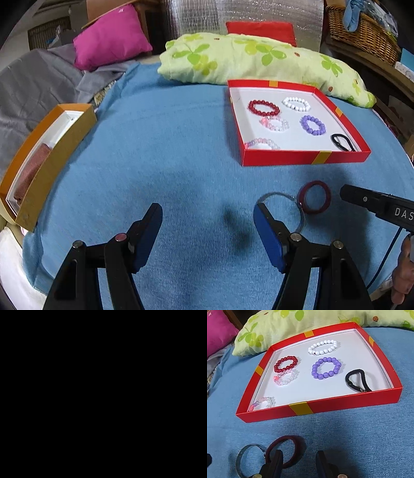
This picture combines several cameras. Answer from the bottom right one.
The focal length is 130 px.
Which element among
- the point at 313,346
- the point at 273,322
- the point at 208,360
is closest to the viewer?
the point at 313,346

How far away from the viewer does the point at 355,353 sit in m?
0.239

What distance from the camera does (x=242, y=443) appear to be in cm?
18.8

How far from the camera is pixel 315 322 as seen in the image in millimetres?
344

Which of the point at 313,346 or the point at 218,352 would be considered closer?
the point at 313,346

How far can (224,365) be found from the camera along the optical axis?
53.9 cm

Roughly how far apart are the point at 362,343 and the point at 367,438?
21.6cm

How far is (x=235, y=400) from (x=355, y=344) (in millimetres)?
327

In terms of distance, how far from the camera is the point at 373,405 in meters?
0.155

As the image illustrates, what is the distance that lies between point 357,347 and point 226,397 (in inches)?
15.03

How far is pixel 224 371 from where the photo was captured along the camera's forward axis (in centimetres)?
52.3

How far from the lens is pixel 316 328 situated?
356 mm

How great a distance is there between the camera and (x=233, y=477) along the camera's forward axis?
14.8 centimetres

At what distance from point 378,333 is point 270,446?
0.373m

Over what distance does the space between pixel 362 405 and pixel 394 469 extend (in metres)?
0.090

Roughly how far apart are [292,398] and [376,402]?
0.131 metres

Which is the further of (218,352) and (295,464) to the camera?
(218,352)

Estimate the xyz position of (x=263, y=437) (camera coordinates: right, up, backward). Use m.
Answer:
(-0.074, -0.068, -0.180)

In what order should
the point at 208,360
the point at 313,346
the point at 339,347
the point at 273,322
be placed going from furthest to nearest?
the point at 208,360 → the point at 273,322 → the point at 313,346 → the point at 339,347

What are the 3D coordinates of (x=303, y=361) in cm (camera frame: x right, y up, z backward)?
(-1.4, 7.3, -27.5)

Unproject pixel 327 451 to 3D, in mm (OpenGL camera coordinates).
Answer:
(21, -67, -136)

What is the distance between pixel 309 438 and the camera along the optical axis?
0.510 ft

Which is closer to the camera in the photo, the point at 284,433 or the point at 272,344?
the point at 284,433
